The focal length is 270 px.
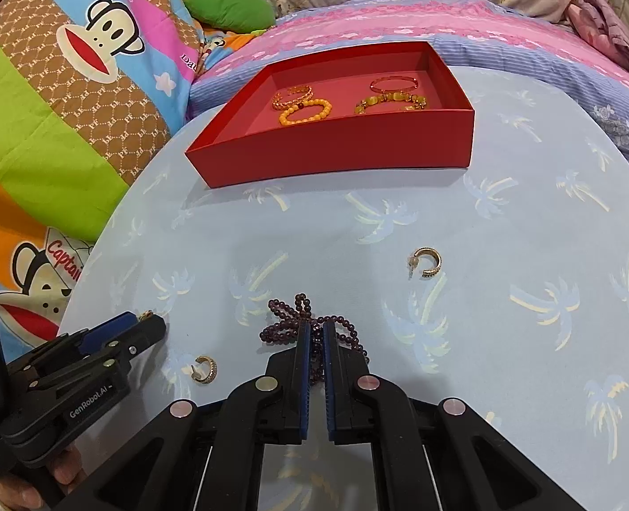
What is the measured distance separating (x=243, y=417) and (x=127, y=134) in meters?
0.467

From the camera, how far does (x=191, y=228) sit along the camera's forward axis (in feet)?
0.763

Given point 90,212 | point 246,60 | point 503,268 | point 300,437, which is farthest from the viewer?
point 246,60

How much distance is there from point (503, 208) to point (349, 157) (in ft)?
0.388

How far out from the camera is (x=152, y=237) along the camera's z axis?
9.74 inches

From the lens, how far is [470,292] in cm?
13.1

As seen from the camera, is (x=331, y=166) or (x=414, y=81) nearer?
(x=331, y=166)

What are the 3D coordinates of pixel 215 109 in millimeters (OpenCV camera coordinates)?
(-179, -263, 424)

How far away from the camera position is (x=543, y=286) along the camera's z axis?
116 mm

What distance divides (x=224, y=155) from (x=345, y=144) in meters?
0.104

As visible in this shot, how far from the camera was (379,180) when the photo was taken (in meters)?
0.196

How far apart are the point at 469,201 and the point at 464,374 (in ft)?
0.370

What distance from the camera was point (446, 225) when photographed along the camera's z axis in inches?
6.24

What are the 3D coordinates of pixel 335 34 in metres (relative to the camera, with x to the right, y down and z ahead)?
(0.042, -0.461, 0.435)

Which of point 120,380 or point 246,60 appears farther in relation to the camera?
point 246,60

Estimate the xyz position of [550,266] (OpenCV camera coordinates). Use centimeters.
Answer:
(14.2, 0.6, 12.0)

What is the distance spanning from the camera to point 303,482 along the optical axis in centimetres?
10.0

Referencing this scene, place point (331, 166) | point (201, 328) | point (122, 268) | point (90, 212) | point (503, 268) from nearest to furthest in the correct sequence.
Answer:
point (503, 268), point (201, 328), point (331, 166), point (122, 268), point (90, 212)

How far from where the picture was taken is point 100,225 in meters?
0.319

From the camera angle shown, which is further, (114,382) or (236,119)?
(236,119)

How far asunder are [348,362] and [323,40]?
566 millimetres

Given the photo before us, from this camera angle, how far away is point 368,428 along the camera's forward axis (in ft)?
0.203

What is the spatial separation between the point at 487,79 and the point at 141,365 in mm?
490
